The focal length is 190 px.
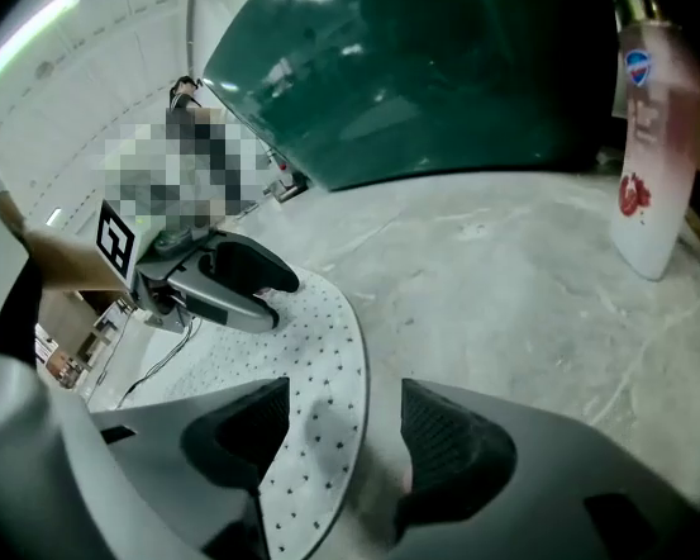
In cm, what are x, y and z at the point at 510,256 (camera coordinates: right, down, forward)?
(14.5, -2.2, 14.3)

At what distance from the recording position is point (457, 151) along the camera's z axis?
0.277 metres

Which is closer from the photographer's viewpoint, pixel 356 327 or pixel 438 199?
pixel 356 327

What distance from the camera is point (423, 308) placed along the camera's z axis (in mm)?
150

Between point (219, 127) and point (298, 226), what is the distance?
1.579m

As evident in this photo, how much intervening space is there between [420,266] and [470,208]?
120mm

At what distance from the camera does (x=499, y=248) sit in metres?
0.154

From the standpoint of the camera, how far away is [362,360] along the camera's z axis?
139 mm

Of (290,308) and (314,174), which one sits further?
(314,174)

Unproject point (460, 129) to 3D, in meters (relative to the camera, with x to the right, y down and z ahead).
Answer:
(0.183, -0.249, 0.245)

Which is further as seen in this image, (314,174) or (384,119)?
(314,174)

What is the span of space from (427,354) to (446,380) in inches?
0.90

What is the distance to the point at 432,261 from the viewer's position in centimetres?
18.3

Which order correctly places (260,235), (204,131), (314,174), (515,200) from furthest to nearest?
(204,131) > (260,235) > (314,174) > (515,200)

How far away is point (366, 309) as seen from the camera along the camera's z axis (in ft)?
0.578

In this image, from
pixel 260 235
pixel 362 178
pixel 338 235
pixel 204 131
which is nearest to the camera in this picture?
pixel 338 235

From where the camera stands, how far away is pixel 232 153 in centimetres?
133.2

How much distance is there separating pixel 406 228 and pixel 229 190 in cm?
183.0

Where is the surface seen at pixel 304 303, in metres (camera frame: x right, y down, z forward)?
(-0.054, 0.028, 0.221)

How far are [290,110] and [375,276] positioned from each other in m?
0.482

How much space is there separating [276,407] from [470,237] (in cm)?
22.1

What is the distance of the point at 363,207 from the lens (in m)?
0.370

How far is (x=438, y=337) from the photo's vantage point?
0.417ft
